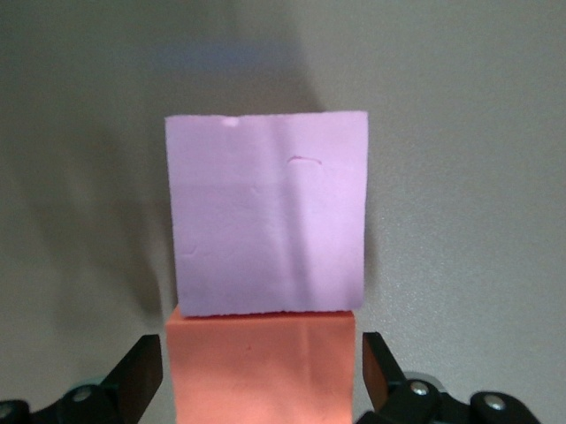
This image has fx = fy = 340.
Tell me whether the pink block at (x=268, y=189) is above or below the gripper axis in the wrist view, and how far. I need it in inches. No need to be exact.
3 up

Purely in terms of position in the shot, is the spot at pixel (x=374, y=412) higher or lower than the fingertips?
lower

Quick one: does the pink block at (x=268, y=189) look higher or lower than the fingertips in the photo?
higher

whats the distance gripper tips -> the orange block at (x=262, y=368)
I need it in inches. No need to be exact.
2

